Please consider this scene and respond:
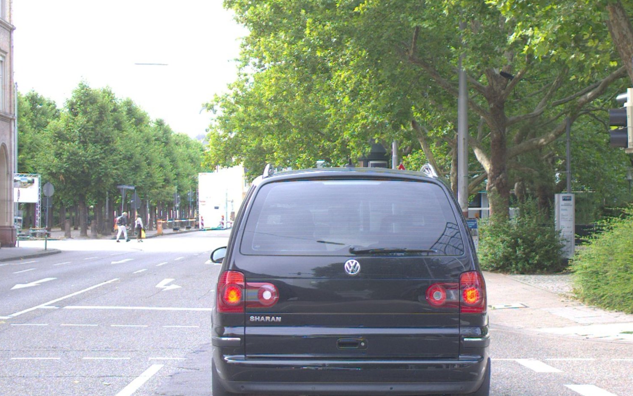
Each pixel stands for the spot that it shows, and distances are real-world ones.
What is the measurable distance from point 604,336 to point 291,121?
53839 mm

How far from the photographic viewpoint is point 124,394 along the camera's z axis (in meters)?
12.0

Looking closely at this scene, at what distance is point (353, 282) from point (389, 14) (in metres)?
28.4

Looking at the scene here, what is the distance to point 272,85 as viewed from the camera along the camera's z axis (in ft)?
247

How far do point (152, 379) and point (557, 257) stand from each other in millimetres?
23821

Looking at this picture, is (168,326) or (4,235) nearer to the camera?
(168,326)

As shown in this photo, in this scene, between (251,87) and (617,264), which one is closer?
(617,264)

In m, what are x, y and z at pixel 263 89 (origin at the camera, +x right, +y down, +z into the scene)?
(-2.71, -5.57, 75.48)

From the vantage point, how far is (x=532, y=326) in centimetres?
2059

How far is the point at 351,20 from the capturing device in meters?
38.4

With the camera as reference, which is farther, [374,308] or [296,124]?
[296,124]

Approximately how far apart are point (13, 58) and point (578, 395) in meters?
55.9

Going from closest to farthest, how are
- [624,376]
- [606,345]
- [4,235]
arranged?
[624,376] < [606,345] < [4,235]

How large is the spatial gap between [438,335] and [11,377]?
6.18 metres

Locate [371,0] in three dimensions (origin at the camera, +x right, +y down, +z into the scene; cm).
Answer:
(136, -487, 3633)

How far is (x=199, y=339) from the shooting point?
17.9 m

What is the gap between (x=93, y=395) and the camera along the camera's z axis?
12.0 metres

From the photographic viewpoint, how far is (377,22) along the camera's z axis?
3621 centimetres

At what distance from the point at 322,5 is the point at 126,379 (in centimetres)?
2687

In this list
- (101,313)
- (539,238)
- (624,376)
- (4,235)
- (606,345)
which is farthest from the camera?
(4,235)

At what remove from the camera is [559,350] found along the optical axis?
16.8 metres

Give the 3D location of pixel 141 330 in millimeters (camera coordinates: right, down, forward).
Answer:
(-2300, 1723, 19087)

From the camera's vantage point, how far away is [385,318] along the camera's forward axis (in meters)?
8.28
